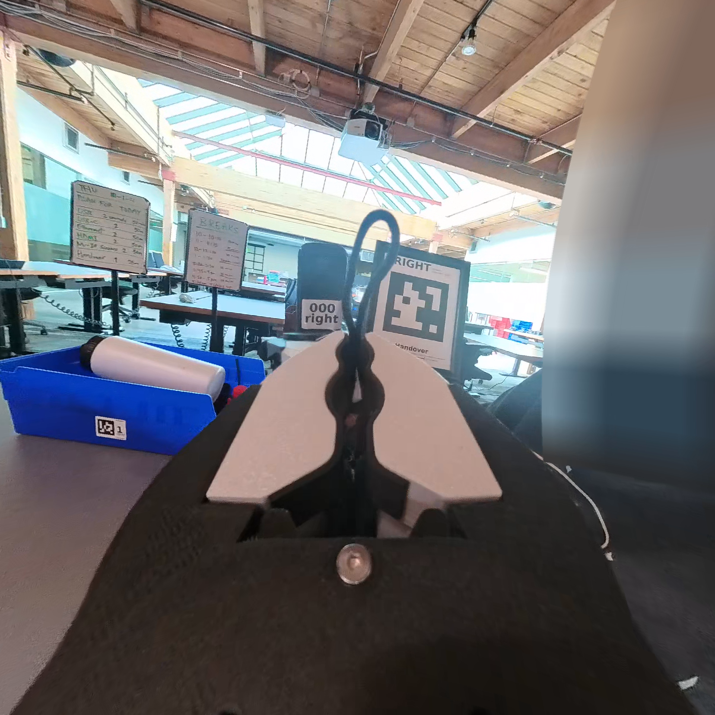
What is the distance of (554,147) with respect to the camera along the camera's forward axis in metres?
3.61

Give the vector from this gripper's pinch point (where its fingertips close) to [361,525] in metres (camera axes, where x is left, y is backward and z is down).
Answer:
(-0.002, -0.011, 0.096)

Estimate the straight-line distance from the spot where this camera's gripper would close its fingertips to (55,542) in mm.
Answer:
349

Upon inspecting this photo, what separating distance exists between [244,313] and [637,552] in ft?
5.91

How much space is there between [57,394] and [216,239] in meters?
1.19

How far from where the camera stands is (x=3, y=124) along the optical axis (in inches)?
122.30

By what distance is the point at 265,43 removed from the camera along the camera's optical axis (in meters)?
2.73

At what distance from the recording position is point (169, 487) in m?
0.07

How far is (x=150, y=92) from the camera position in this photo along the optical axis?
457.1 cm

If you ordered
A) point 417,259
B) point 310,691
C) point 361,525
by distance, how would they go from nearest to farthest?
1. point 310,691
2. point 361,525
3. point 417,259

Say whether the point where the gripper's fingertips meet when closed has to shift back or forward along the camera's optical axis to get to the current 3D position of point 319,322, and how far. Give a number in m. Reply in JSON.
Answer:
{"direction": "forward", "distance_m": 0.148}

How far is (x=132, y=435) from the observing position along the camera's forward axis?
1.339 ft

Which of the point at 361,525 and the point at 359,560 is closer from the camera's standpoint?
the point at 359,560

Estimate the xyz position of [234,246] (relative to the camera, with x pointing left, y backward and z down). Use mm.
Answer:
(589, -1431, -529)

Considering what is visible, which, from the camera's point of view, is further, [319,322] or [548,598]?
[319,322]

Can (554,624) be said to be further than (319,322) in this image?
No

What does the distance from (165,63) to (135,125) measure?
2179 mm

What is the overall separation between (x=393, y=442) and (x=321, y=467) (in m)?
0.02

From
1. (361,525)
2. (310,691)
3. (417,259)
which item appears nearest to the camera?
(310,691)

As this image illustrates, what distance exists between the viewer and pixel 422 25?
2.79 meters

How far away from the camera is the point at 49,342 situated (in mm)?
3007

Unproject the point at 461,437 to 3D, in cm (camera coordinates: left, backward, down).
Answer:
(-2.7, -7.7, 2.1)

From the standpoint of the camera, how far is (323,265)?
274 millimetres

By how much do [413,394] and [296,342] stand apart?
0.14 metres

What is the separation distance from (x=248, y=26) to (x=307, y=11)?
723 millimetres

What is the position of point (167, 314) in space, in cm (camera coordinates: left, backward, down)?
(110.0, -173.5, -24.9)

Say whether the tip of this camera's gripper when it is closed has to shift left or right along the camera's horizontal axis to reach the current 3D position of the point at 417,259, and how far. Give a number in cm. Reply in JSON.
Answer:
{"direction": "right", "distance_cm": 14.8}
